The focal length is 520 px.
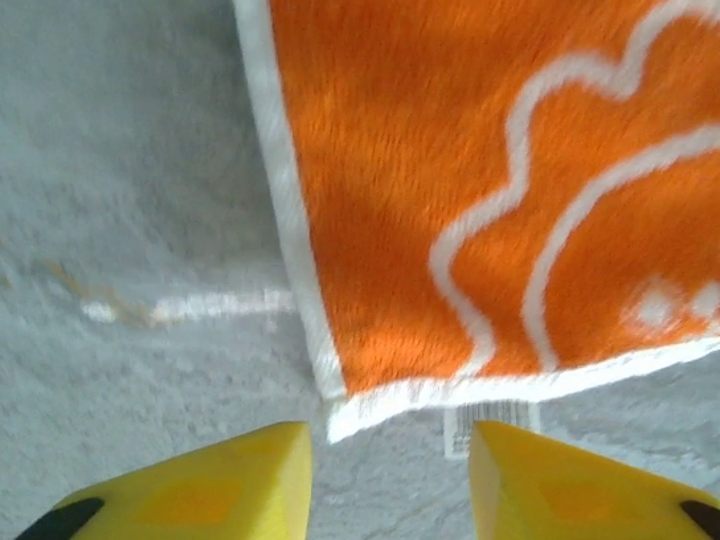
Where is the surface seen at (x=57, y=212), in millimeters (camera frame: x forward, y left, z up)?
(117, 67, 13)

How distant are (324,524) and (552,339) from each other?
3.67 inches

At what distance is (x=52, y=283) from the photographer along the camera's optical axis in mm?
122

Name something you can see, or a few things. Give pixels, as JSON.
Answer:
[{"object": "small barcode label", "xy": [470, 417]}]

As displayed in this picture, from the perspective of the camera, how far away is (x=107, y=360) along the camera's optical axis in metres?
0.13

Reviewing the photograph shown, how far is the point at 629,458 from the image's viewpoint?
0.19 m

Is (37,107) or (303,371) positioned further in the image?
(303,371)

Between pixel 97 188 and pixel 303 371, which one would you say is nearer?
pixel 97 188

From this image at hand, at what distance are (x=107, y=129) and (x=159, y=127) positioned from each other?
0.034 ft

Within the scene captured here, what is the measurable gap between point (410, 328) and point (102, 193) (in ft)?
0.26

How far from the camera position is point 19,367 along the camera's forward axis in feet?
0.42

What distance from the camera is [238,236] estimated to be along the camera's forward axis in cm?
12.7

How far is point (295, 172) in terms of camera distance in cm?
11.7

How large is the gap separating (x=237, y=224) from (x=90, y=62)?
4.5cm

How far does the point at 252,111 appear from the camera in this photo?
116mm

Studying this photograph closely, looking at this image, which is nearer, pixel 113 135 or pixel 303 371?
pixel 113 135

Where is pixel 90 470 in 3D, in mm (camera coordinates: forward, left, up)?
(144, 73, -54)

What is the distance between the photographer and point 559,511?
0.224ft
